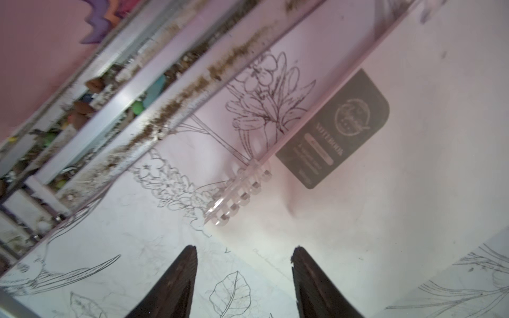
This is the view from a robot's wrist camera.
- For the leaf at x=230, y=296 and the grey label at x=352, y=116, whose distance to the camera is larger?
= leaf
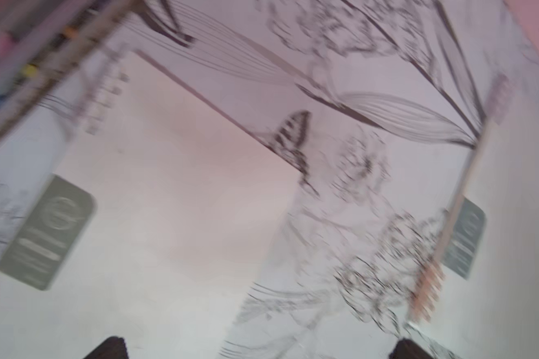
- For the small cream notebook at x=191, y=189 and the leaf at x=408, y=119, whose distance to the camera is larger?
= leaf
